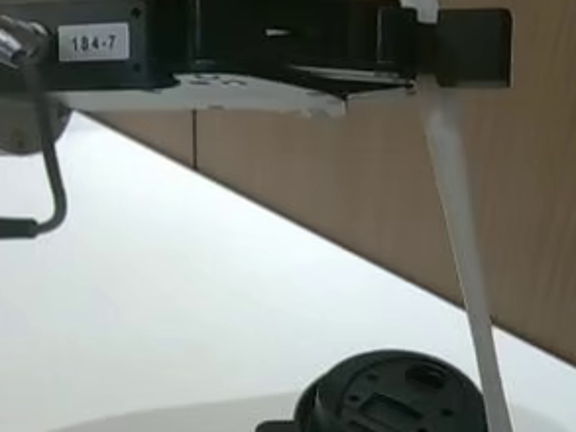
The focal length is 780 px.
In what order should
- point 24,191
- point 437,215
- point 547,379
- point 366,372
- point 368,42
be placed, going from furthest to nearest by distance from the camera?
1. point 24,191
2. point 437,215
3. point 547,379
4. point 366,372
5. point 368,42

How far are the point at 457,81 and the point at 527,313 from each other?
0.38 meters

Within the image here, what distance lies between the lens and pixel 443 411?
315 mm

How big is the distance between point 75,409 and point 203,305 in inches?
5.10

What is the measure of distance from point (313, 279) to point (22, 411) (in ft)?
0.76

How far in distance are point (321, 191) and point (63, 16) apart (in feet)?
1.51

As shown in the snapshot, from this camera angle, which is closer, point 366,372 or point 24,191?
point 366,372

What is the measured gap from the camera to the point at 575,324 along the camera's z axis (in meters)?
0.51

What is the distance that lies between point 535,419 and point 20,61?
1.231 ft

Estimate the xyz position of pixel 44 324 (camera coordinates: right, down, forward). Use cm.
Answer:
(-16.1, 7.4, 54.1)

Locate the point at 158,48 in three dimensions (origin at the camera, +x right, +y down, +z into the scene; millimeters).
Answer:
(-32, -42, 205)

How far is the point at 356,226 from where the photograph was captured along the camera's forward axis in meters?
0.65

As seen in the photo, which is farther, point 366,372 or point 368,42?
point 366,372

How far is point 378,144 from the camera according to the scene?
0.60m

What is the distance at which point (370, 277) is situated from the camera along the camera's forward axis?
616mm

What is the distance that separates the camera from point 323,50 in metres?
0.19

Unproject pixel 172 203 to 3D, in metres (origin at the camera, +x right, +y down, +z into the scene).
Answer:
(-0.099, -0.010, 0.706)

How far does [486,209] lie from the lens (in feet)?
1.78

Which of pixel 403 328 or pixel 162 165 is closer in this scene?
pixel 403 328

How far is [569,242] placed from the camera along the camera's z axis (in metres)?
0.50

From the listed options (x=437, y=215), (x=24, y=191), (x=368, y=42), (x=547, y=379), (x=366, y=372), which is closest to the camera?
(x=368, y=42)

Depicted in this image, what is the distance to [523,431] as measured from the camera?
1.494 feet

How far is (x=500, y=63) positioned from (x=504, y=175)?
1.113 ft
